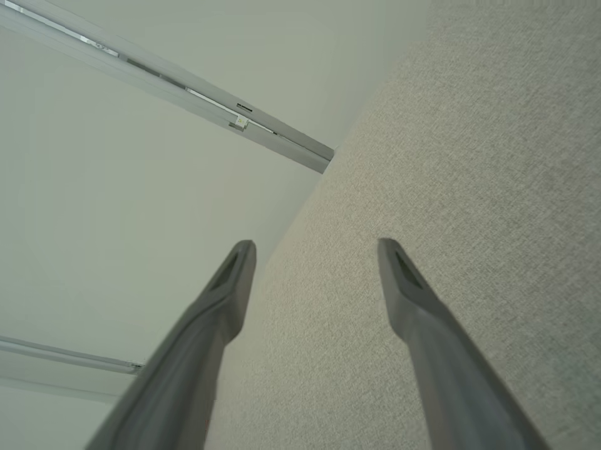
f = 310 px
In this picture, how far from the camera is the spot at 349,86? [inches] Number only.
26.6
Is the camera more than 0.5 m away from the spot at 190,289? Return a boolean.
true
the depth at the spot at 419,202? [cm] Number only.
22.4
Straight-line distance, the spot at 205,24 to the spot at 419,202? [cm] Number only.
58.5
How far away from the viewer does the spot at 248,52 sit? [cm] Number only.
62.2
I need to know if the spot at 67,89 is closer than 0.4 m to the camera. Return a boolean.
false
